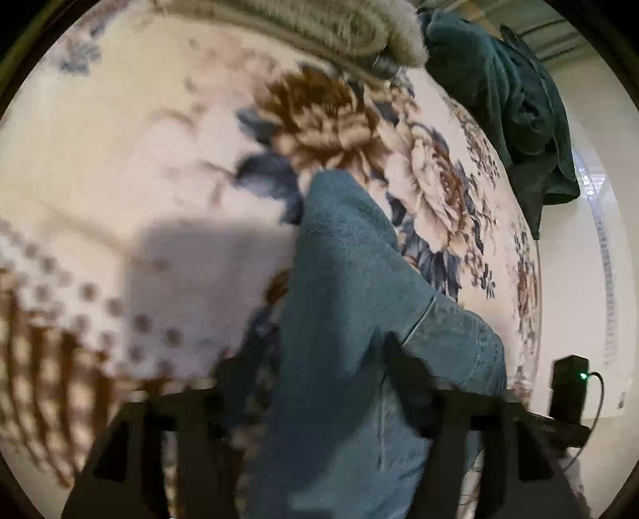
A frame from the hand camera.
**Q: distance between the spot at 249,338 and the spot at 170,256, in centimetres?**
6.3 centimetres

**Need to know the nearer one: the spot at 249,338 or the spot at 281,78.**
The spot at 249,338

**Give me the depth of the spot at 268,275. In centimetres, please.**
14.1 centimetres

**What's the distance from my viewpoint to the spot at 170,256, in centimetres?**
11.2 centimetres

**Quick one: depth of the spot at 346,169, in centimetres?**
18.6 centimetres

